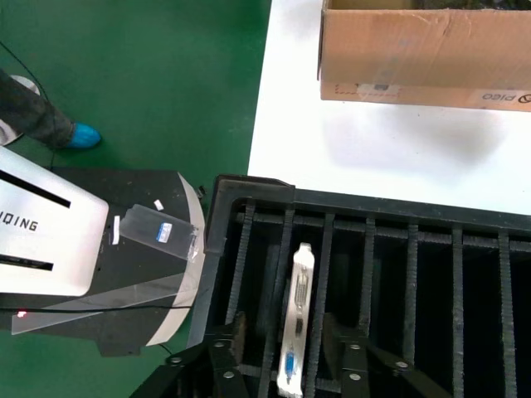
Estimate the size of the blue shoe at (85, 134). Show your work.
Actual size ≈ 9.8 cm
Opposite edges: (81, 149), (89, 126)
Size in the image = √((89 - 81)² + (149 - 126)²) = 24 px
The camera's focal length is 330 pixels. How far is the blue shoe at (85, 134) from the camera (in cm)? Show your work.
Depth = focal length · actual size / size in the image = 330 · 9.8 / 24 = 134.8 cm
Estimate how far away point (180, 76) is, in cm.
140.0
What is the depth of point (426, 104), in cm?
47.9
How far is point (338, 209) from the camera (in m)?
0.308
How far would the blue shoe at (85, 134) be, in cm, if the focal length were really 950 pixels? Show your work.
Depth = focal length · actual size / size in the image = 950 · 9.8 / 24 = 387.9 cm
